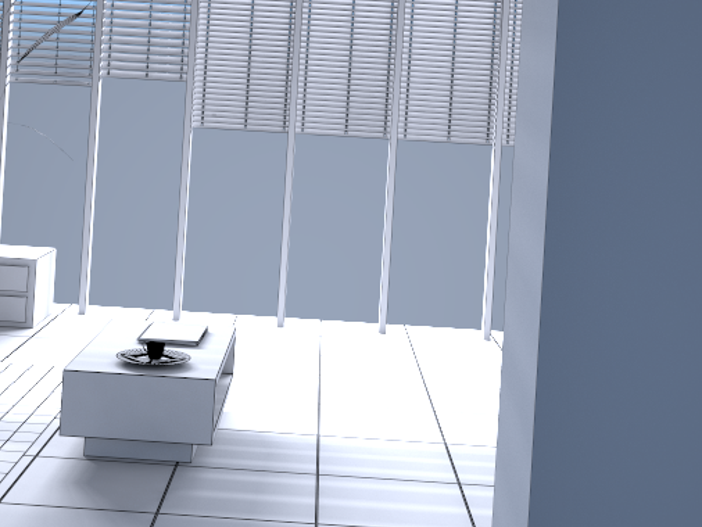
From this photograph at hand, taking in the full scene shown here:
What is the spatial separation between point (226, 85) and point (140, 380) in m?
3.67

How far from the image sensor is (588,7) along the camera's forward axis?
2244 millimetres

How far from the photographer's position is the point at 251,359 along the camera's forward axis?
751cm

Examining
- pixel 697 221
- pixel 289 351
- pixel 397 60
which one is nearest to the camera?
pixel 697 221

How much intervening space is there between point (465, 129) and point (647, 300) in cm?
632

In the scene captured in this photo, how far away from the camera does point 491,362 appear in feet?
25.9

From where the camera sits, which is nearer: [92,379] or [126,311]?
[92,379]

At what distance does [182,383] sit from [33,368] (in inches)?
76.6

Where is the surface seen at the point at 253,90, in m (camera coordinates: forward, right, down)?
(8.48, -0.68, -1.21)

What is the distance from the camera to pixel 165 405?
208 inches

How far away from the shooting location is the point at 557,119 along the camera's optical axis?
227 centimetres

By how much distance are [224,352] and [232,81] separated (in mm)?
3183

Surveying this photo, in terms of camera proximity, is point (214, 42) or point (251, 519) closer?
point (251, 519)

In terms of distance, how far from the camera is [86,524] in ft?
15.1

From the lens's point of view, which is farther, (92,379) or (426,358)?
(426,358)

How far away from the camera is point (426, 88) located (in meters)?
8.51

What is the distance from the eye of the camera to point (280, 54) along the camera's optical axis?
8470 mm

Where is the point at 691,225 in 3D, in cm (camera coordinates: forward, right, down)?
(230, 63, -7)

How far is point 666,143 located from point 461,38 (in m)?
6.33

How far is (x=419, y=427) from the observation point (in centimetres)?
625

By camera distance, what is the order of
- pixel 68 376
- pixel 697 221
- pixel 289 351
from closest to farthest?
pixel 697 221, pixel 68 376, pixel 289 351

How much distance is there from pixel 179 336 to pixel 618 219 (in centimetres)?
393

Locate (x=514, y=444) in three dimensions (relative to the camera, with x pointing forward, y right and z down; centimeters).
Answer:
(216, 28, 30)
